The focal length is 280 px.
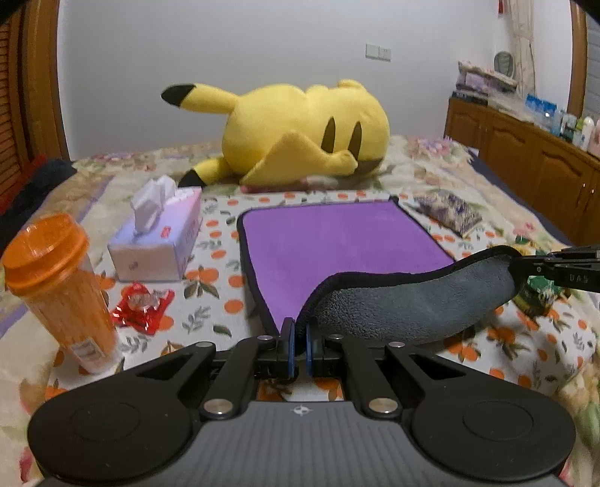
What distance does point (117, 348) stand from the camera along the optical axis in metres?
0.212

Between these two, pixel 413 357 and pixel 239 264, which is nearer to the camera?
pixel 413 357

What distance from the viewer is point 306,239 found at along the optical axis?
1.266ft

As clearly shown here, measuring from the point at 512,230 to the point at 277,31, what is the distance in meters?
1.477

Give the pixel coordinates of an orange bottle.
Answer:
(56, 288)

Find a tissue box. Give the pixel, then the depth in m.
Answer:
(157,239), 0.277 m

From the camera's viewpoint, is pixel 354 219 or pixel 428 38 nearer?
pixel 354 219

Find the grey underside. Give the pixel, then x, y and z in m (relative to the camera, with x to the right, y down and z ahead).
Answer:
(412,304), at (0.080, 0.033, 0.193)

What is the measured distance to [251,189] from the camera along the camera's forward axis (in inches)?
21.83

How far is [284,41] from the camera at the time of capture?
3.897 ft

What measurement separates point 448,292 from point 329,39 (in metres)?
1.625

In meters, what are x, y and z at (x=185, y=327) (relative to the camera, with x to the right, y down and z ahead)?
(-0.118, 0.067, 0.255)

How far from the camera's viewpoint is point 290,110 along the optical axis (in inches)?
20.25

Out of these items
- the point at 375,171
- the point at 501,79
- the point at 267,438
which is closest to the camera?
the point at 267,438

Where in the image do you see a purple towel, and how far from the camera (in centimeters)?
(337, 239), 39.0 centimeters

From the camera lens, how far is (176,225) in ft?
0.990

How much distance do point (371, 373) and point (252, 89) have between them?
1623 millimetres

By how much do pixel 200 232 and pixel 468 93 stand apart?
1.871m

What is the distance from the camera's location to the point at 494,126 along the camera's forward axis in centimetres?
120.5

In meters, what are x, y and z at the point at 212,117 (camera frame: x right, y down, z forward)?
(-0.514, -0.808, 1.382)

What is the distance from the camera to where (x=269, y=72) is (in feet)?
4.231

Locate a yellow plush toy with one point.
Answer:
(300,131)

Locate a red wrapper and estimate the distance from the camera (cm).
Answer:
(142, 304), 25.8 cm
